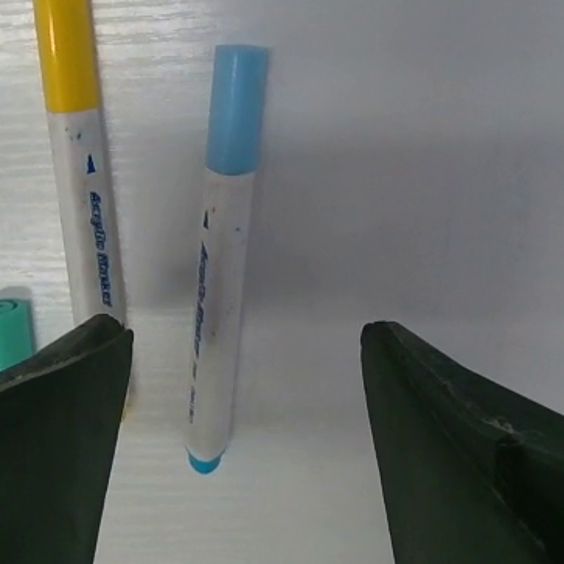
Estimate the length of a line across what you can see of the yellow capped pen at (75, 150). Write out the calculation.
Actual size ~ 1.4 cm
Edges: (52, 153), (107, 146)
Apparent size = sqrt((107 - 52)**2 + (153 - 146)**2) = 55 px
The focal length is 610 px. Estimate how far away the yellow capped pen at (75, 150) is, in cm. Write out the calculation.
Distance = focal length * actual size / apparent size = 610 * 1.4 / 55 = 15.5 cm
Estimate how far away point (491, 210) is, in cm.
16.6
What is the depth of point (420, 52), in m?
0.15
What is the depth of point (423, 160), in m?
0.16
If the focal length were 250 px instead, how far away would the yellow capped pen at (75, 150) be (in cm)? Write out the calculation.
Distance = focal length * actual size / apparent size = 250 * 1.4 / 55 = 6.4 cm
